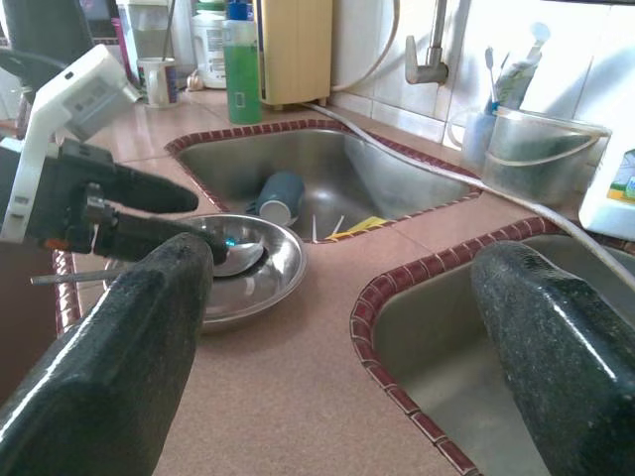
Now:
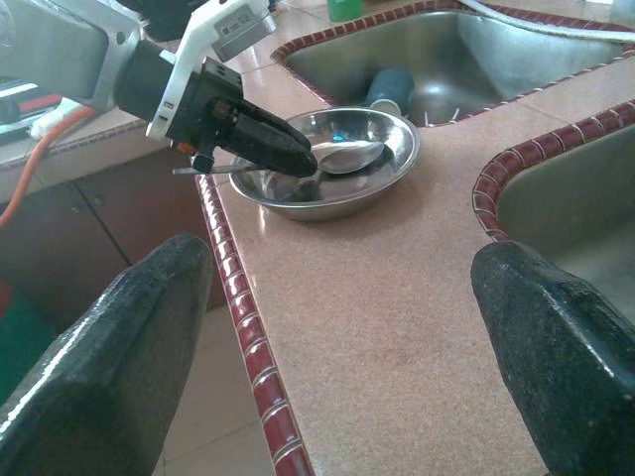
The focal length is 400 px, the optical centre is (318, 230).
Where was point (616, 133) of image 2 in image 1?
[468, 264]
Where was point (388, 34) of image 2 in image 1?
[283, 141]
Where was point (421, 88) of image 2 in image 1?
[310, 192]
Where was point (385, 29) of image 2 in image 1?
[280, 137]
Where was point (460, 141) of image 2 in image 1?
[342, 261]
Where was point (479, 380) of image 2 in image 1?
out of view
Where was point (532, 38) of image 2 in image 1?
[403, 167]
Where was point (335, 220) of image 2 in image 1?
[212, 342]
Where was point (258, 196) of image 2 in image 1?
hidden
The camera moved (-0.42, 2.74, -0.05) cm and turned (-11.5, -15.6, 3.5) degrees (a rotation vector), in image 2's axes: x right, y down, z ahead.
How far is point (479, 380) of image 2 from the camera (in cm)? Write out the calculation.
In image 1: out of view, so can't triangulate
Depth: about 17.2 cm
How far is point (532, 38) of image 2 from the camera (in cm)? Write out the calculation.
In image 1: (403, 167)
Lens distortion: small
Corrected for the turn = (403, 167) rotated by (11.5, 15.6, -3.5) degrees = (529, 59)
Shift in y = 59 - 38 = 21 px
Pixels from centre = 59 - 230 = -171 px
Depth = (focal length * move down - pixels from centre * move ahead) / shift = (400 * 2.74 - (-171) * (-0.05)) / 21 = (1096 - 8.55) / 21 = 1087.45 / 21 = 51.8 cm
